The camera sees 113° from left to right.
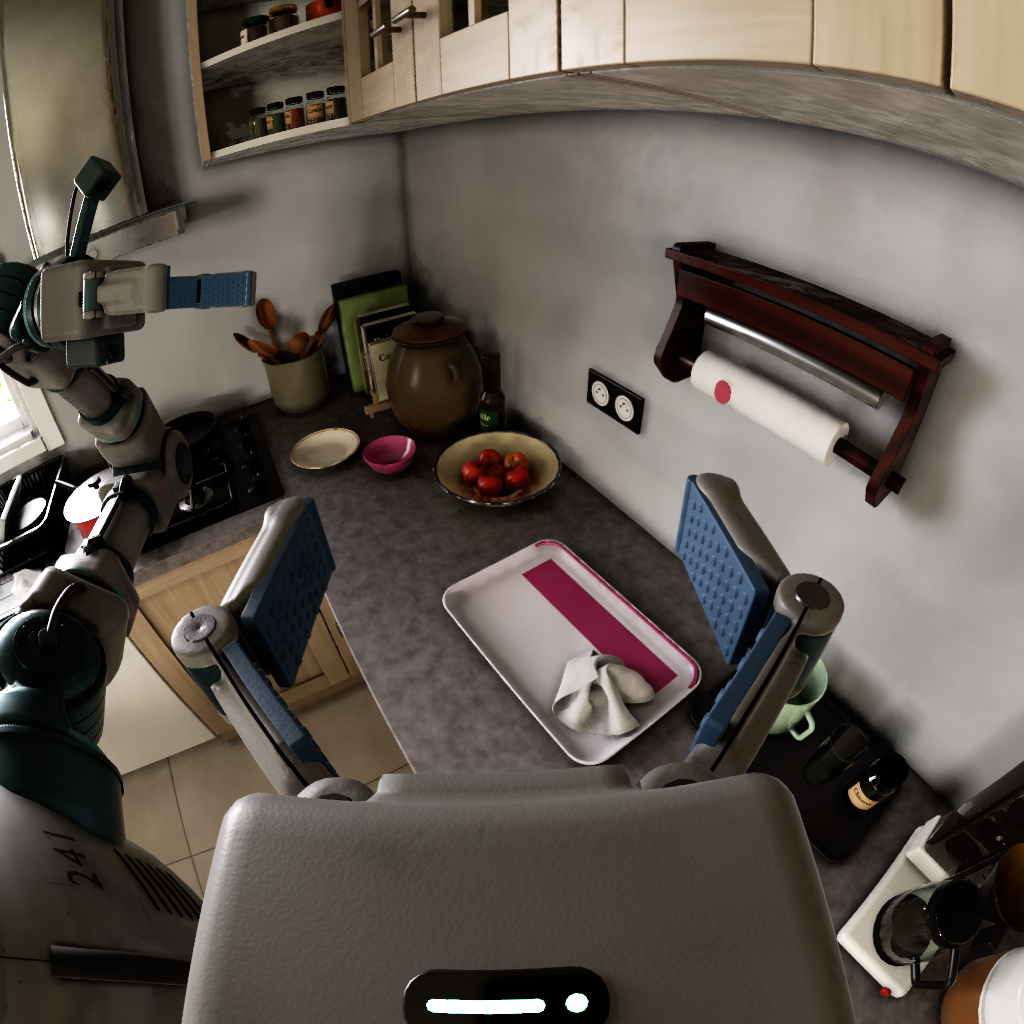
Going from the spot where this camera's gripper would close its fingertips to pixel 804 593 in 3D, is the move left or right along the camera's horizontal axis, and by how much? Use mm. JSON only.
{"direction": "right", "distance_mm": 60}

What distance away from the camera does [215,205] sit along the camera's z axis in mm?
1145

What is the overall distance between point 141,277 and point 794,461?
2.551 feet

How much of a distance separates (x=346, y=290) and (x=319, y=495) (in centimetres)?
66.6

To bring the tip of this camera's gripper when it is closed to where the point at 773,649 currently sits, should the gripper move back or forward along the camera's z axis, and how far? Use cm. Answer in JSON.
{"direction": "back", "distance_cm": 5.5}

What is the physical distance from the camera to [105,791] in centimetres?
22.6

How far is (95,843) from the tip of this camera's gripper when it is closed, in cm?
30.8

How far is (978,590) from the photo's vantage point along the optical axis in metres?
0.47

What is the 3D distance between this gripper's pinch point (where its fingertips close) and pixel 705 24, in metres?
0.35

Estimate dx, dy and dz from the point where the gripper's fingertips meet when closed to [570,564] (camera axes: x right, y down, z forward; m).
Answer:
(0.115, 0.098, 0.853)

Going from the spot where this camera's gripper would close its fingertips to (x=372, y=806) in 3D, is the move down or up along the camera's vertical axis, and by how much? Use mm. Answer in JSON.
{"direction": "down", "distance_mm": 32}

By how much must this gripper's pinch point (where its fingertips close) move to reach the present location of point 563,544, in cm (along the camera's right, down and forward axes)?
(10.3, 6.1, 87.4)

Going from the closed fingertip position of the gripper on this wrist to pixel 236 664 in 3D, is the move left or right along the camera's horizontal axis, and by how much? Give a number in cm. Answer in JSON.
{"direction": "left", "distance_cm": 4.8}

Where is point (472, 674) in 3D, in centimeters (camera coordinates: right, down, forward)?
(-6.4, 26.4, 81.4)

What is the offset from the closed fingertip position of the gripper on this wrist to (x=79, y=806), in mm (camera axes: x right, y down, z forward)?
(-254, 172, 60)

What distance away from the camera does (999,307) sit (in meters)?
0.34

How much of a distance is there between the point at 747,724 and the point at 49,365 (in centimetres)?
49.8

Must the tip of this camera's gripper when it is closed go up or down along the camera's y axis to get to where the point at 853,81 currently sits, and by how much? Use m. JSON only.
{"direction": "up", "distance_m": 0.248}

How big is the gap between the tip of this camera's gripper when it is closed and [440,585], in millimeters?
848

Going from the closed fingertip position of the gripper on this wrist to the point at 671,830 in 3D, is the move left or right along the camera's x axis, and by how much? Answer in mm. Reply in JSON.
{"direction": "right", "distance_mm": 20}
